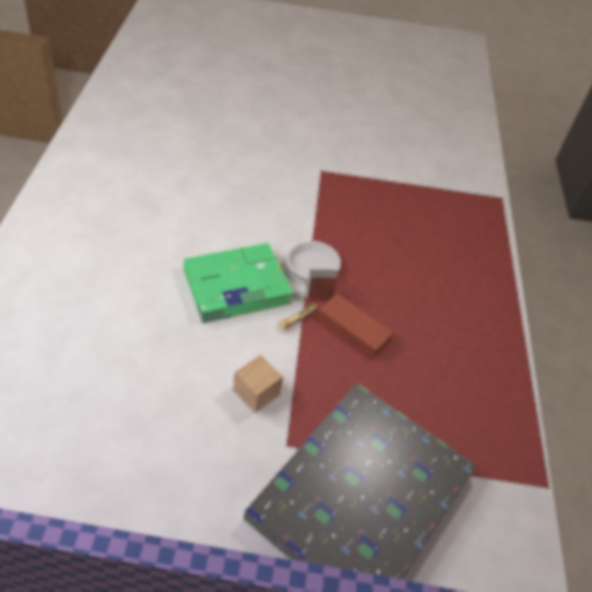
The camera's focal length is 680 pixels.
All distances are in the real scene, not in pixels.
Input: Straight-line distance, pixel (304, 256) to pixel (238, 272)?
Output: 136 mm
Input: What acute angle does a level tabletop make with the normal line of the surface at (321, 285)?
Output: 2 degrees
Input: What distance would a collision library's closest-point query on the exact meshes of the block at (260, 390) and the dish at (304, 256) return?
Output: 193 mm
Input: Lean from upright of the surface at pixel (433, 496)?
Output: 90 degrees
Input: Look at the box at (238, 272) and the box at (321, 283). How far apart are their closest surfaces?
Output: 26 mm
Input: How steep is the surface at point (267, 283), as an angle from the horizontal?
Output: 0 degrees
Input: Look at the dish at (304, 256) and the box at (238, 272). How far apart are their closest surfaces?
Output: 19 mm
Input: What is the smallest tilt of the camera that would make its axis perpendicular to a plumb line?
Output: 49 degrees
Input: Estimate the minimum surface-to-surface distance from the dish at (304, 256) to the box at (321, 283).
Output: 13 mm
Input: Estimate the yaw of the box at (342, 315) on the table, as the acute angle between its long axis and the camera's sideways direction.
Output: 40 degrees
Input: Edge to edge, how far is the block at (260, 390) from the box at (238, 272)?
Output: 111 mm
